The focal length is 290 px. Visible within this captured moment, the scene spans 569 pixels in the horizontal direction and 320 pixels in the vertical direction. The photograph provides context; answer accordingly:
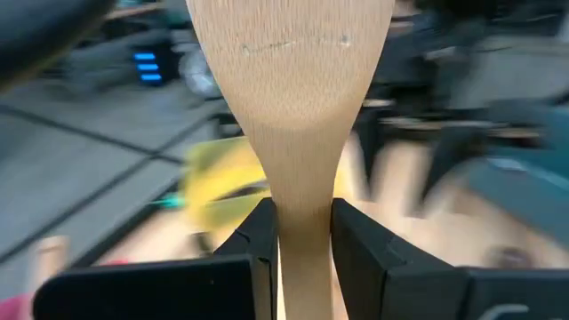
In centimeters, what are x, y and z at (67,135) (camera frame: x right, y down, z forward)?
(-194.2, -24.2, 252.3)

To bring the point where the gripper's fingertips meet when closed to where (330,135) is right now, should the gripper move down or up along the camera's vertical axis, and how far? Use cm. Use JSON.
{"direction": "up", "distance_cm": 2.8}

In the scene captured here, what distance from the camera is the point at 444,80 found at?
206mm

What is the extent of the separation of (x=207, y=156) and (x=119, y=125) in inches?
99.26

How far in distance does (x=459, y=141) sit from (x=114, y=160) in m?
2.45

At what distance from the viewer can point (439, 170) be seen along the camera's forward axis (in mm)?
222

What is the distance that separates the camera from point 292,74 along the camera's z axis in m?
0.08

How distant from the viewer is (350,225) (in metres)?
0.08

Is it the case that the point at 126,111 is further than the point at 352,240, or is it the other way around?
the point at 126,111

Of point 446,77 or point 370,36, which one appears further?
point 446,77

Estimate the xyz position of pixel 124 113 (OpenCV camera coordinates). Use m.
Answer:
(-1.624, -0.498, 2.877)

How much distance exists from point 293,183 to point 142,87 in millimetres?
3888

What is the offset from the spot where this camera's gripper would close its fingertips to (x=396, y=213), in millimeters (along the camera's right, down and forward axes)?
(179, 68, 381)

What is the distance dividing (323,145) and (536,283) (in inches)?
2.44

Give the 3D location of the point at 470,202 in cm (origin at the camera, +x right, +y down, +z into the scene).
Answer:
(32.6, 7.0, 50.5)

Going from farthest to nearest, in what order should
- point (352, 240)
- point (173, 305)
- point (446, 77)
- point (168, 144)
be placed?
1. point (168, 144)
2. point (446, 77)
3. point (352, 240)
4. point (173, 305)

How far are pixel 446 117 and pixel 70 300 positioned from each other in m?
0.24

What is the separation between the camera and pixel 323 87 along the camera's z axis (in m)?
0.08

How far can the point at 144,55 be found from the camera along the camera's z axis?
3.25m

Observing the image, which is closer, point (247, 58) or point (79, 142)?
point (247, 58)

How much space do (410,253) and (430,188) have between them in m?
0.18

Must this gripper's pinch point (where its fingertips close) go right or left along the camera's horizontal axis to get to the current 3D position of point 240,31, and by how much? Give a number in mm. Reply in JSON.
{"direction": "left", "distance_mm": 23}

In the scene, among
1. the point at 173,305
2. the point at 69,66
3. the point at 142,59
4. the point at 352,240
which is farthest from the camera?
the point at 142,59

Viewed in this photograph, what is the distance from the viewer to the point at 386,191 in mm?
538

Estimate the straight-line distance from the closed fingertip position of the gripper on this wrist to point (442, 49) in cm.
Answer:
16.7

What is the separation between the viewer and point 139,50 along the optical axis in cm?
322.5

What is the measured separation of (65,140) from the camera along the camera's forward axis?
246.5 centimetres
